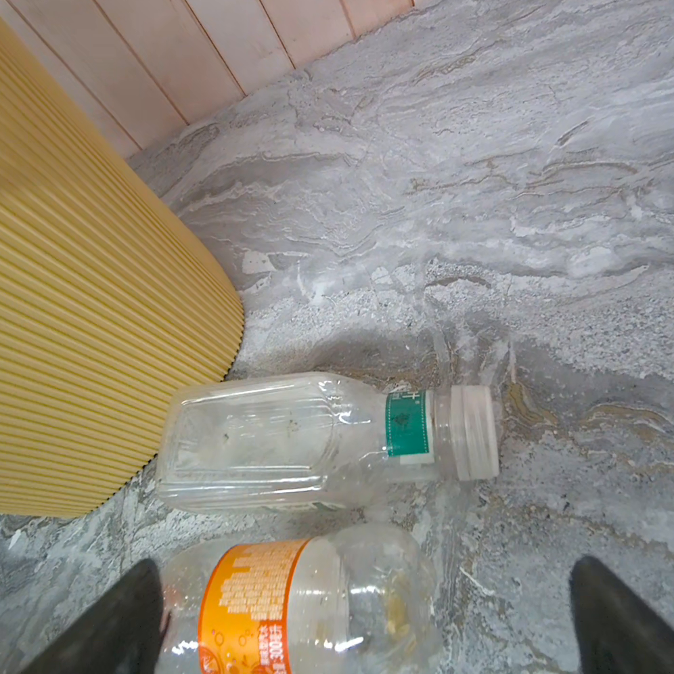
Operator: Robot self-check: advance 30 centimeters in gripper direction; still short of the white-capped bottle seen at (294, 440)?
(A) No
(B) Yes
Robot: (A) No
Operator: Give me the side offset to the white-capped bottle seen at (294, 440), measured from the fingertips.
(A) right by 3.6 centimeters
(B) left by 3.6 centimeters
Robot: (B) left by 3.6 centimeters
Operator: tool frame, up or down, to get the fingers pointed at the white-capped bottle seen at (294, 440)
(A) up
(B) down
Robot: (B) down
